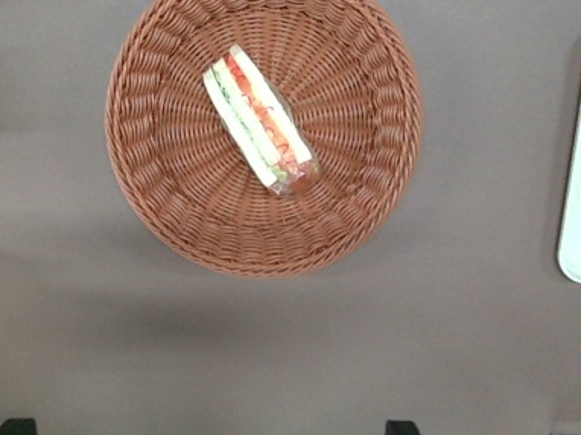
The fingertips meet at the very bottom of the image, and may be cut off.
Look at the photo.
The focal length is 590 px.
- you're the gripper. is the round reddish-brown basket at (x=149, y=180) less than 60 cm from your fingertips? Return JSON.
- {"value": true}
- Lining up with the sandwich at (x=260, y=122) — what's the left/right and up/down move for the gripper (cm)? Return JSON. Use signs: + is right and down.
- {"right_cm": 1.5, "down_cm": -9.5}
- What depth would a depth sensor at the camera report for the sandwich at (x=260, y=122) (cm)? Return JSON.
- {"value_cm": 50.3}
